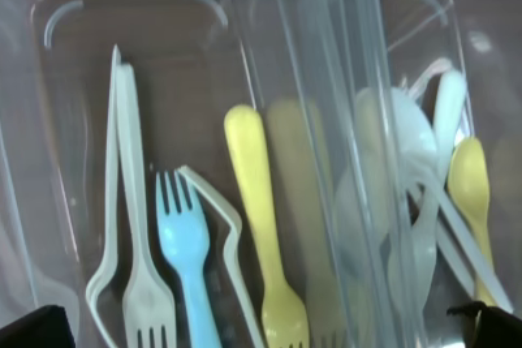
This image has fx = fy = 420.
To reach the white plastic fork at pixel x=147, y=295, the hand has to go left.
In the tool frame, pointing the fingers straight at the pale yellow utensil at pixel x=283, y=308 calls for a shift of 6 millimetres right and 101 millimetres down.
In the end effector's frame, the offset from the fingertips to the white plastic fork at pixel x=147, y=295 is 65 millimetres left, 80 millimetres down and 100 millimetres forward.
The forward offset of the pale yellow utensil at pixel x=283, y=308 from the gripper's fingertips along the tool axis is 113 millimetres.
